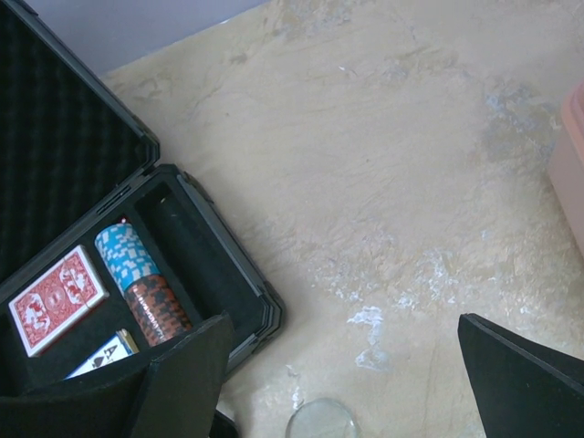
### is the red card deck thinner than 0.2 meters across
Yes.

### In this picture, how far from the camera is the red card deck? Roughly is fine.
0.38 meters.

